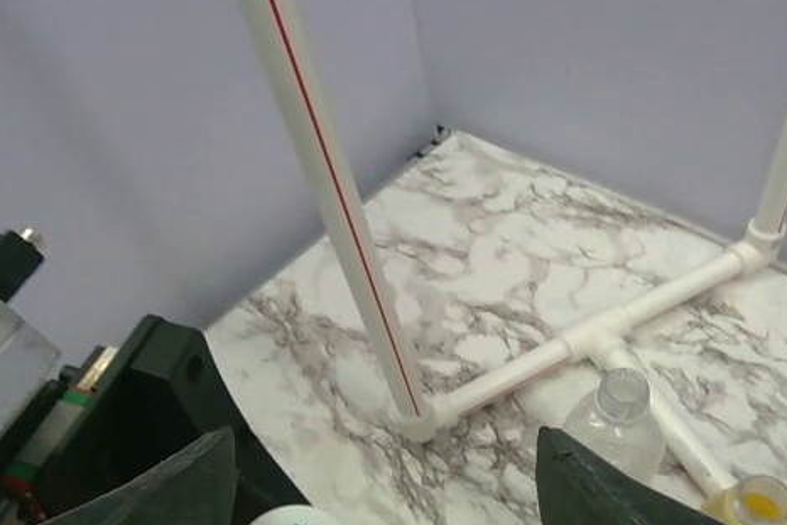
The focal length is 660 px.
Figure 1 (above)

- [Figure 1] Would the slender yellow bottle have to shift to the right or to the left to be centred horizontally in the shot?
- Left
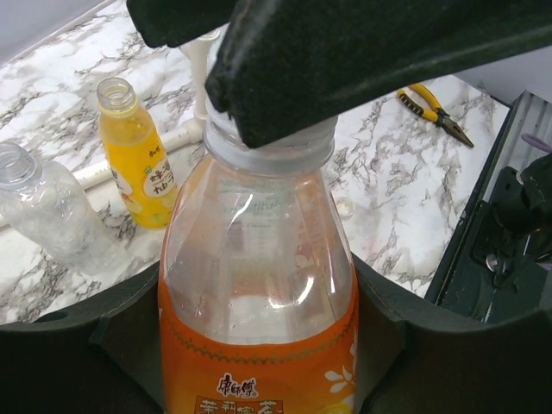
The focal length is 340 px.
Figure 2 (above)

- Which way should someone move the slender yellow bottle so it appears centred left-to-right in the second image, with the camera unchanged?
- Right
